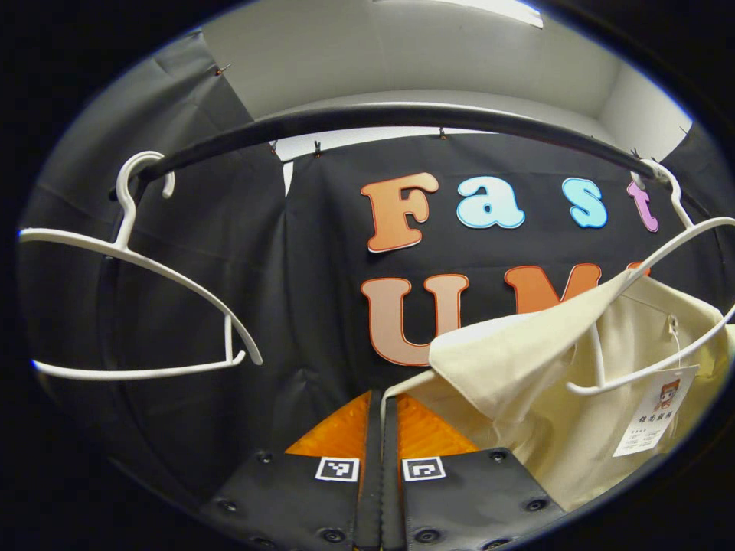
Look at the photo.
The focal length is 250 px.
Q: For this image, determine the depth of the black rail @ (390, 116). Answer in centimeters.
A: 9.7 cm
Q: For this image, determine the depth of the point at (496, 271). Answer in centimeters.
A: 60.9 cm
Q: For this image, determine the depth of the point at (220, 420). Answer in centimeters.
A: 40.2 cm
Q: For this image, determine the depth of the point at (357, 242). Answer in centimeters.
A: 75.9 cm
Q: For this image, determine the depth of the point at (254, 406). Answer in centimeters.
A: 51.8 cm
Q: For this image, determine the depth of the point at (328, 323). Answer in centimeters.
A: 74.2 cm
